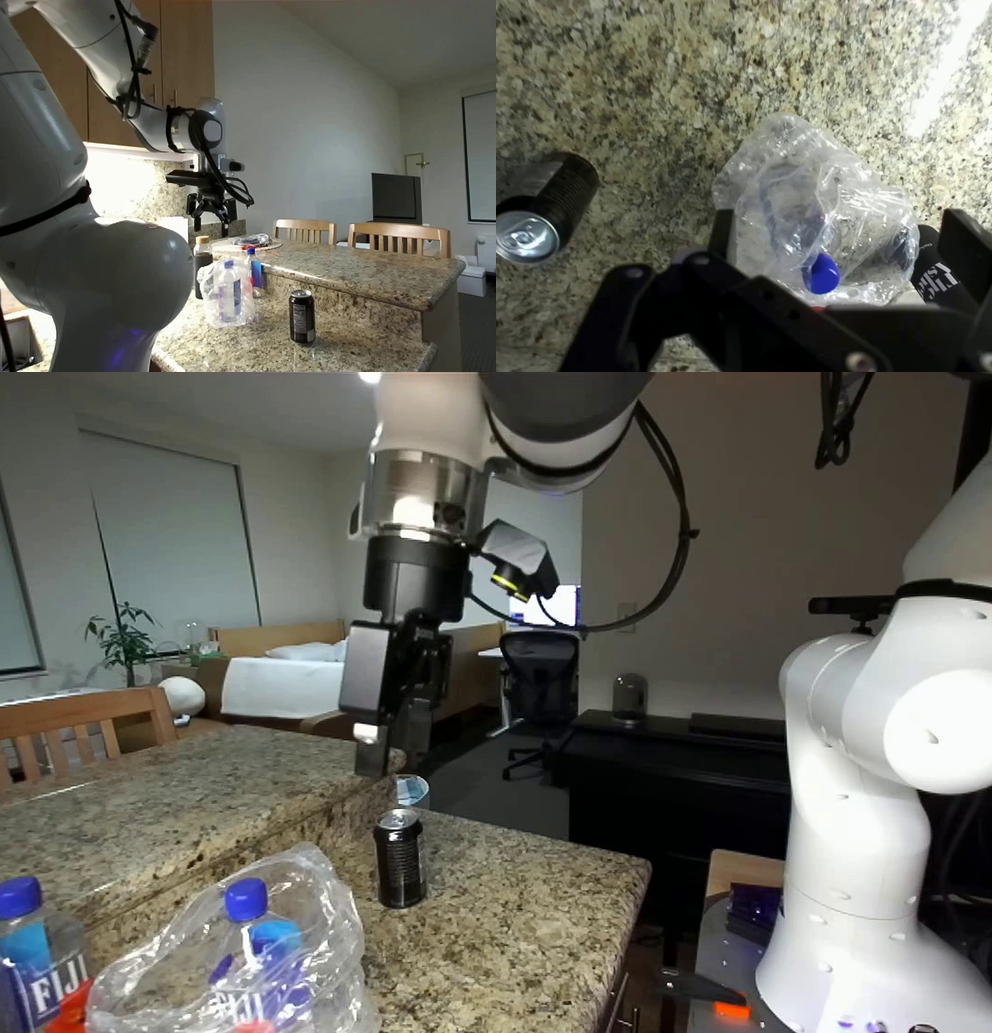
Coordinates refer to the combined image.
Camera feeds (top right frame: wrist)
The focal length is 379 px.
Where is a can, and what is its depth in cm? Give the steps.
Location: (568, 191)
Edge pixels: (504, 258), (584, 159)
Size in the image = √((584 − 504)² + (258 − 159)²) = 127 px
Physical size ≈ 12.6 cm
Depth = focal length × physical size / size in the image = 379 × 12.6 / 127 = 37.6 cm
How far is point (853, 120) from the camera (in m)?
0.45
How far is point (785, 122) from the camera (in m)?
0.43
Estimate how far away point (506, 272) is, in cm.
46.8
